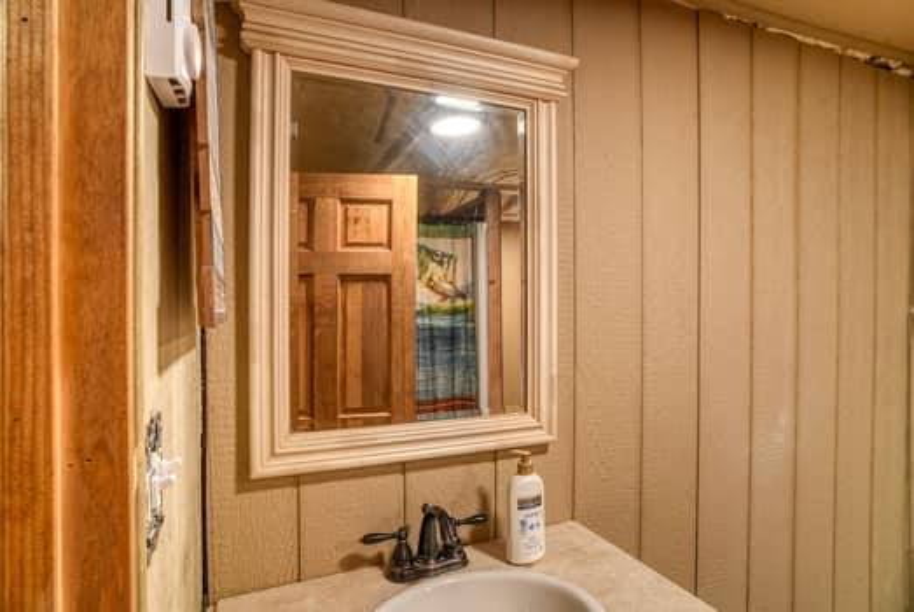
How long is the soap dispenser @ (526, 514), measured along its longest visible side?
Around 7.7 in
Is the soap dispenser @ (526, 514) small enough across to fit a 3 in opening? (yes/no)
Yes
